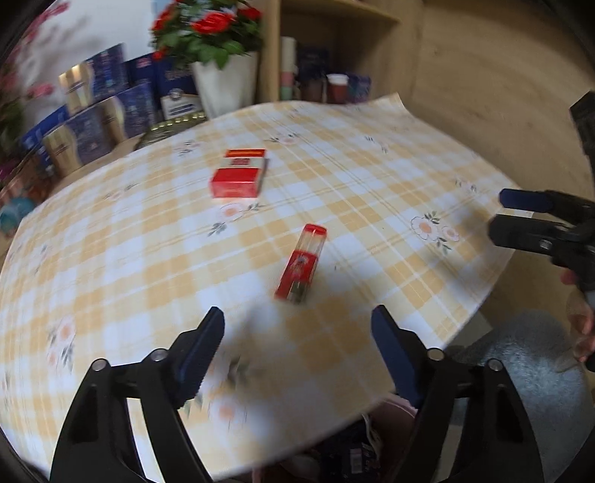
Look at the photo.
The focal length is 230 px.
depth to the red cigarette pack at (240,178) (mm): 254
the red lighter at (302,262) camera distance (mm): 192
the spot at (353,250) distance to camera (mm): 217
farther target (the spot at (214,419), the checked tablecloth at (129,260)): checked tablecloth at (129,260)
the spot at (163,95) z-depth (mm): 534
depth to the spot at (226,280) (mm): 190
